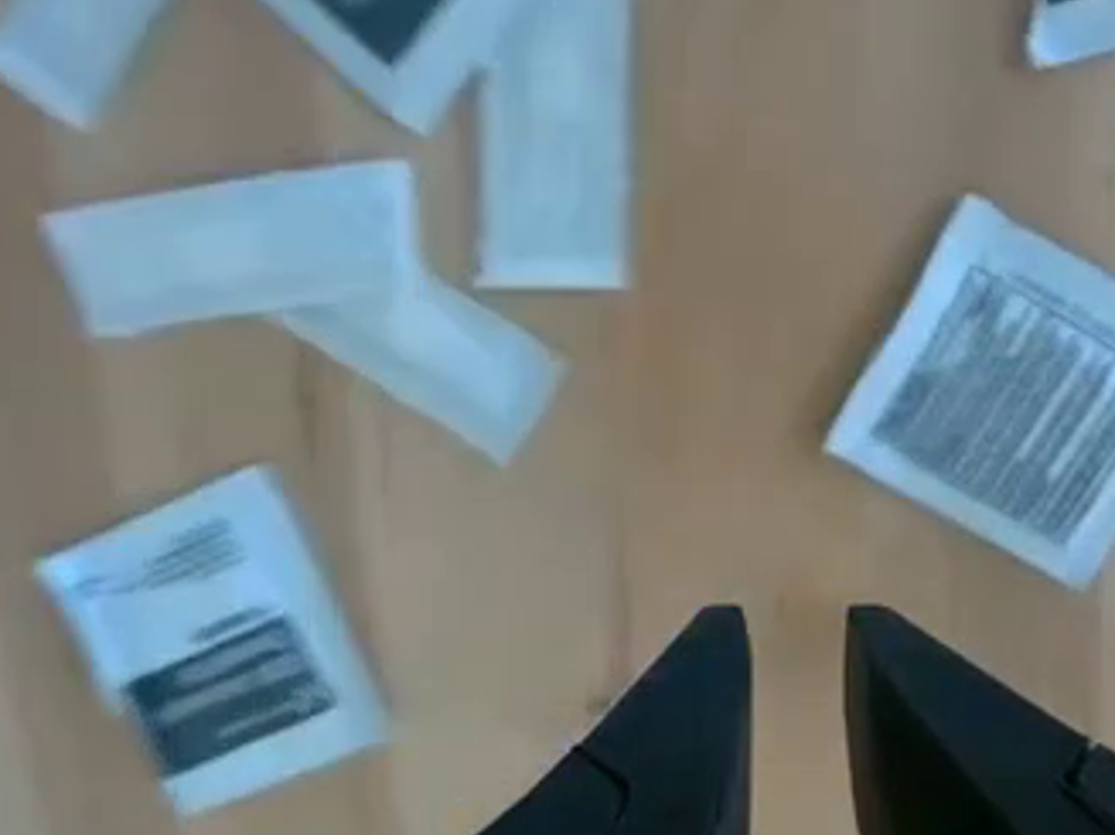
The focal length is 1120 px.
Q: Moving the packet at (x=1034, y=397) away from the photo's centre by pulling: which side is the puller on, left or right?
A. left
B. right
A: B. right
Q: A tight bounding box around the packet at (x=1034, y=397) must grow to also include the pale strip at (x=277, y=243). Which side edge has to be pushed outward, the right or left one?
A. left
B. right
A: A. left
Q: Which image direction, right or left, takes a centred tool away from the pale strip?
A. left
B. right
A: B. right
